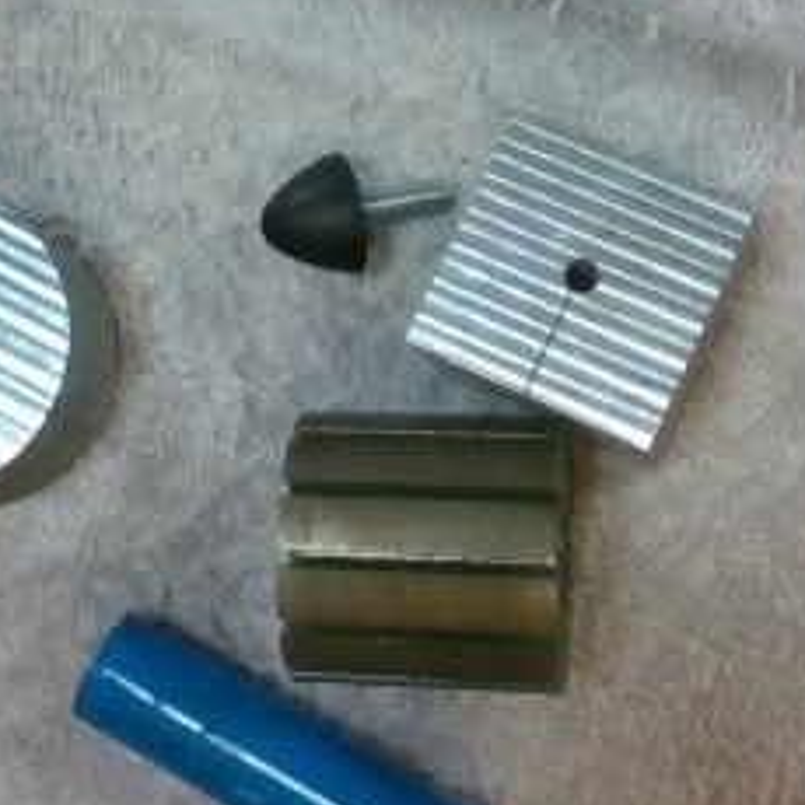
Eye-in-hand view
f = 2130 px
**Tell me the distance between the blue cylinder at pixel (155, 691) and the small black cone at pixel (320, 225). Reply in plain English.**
Roughly 7.6 cm in a straight line.

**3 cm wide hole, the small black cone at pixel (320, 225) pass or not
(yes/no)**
Yes.

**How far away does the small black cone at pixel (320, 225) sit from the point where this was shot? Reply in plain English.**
I'd estimate 33.9 cm.

